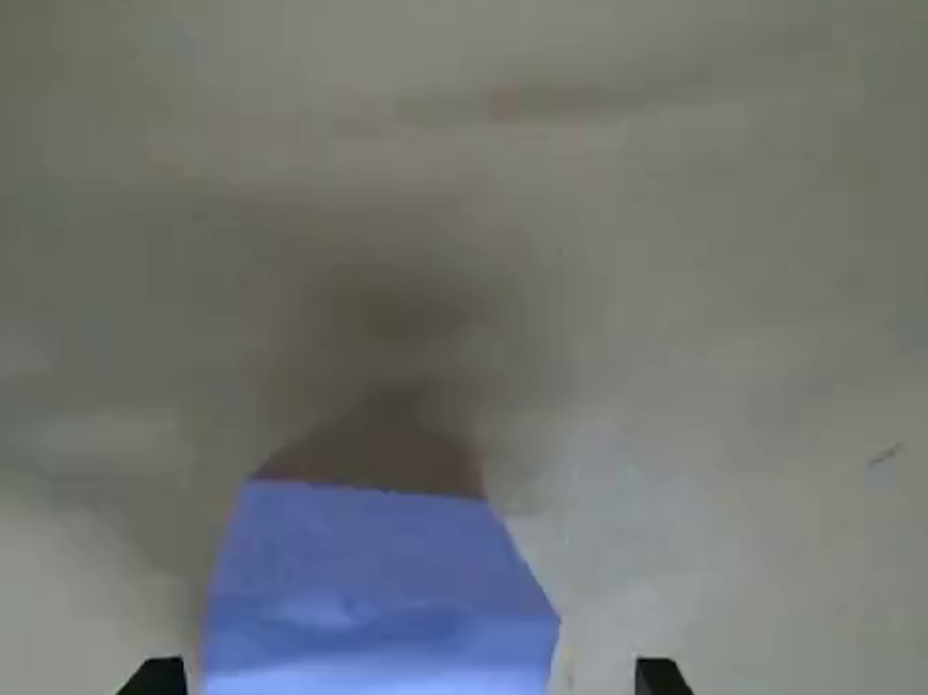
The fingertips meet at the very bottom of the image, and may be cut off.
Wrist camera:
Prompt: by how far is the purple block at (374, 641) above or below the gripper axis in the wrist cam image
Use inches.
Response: up 0.8

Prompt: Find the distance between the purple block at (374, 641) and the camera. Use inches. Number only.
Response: 4.8

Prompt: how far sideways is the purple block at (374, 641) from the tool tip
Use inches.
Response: left 0.2

